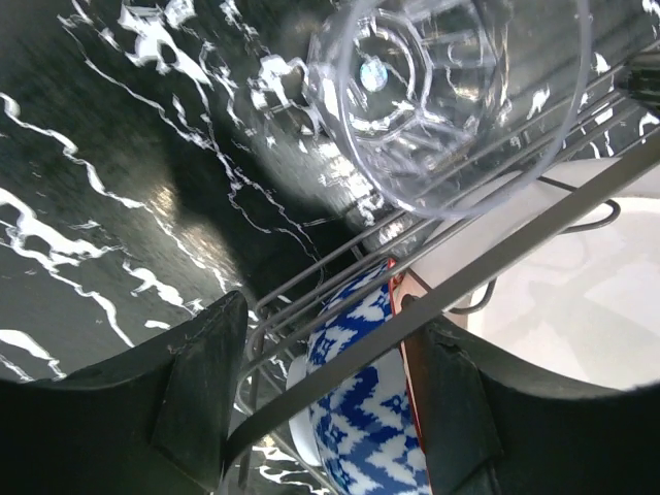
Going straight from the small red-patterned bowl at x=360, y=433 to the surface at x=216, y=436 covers 45 mm.
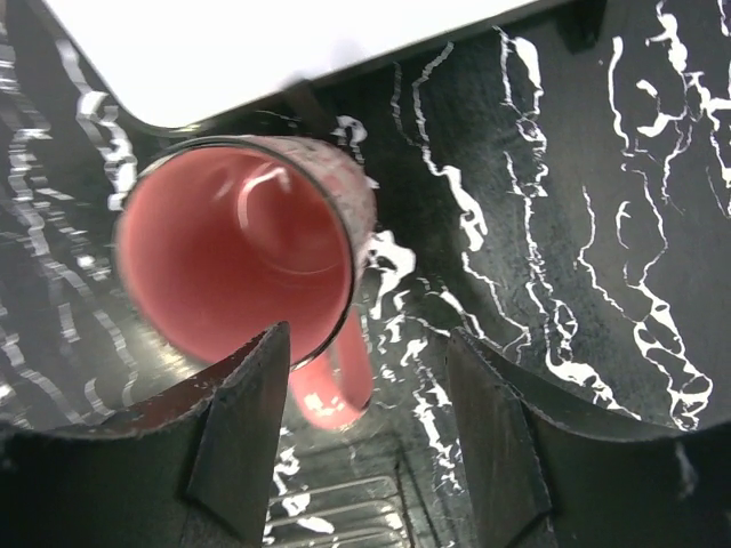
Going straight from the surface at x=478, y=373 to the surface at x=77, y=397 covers 327 mm.
